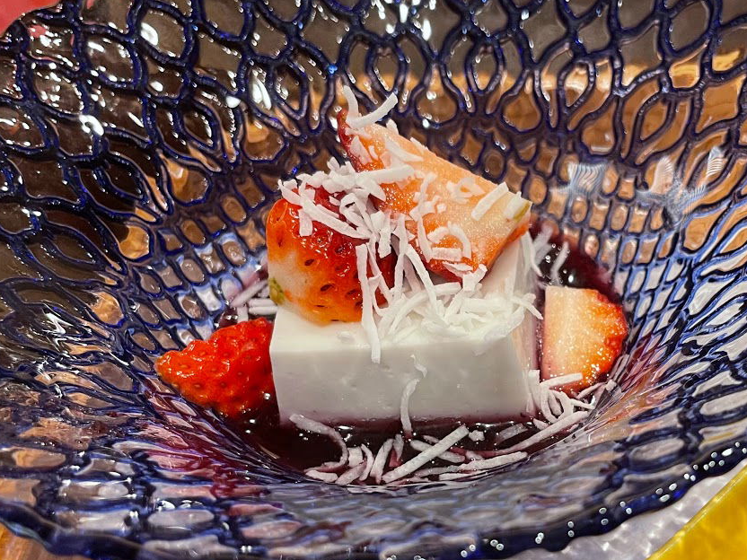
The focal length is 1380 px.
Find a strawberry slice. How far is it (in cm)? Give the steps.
Pixel: (442, 201)
Edges: (335, 119), (504, 249)
Apparent size = sqrt((504 - 335)^2 + (249 - 119)^2) = 213 px
Physical size ≈ 3.9 cm
Distance from the camera = focal length * physical size / apparent size = 1380 * 3.9 / 213 = 25.3 cm
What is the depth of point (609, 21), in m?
0.264
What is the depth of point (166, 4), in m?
0.261
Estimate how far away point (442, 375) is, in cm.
24.8
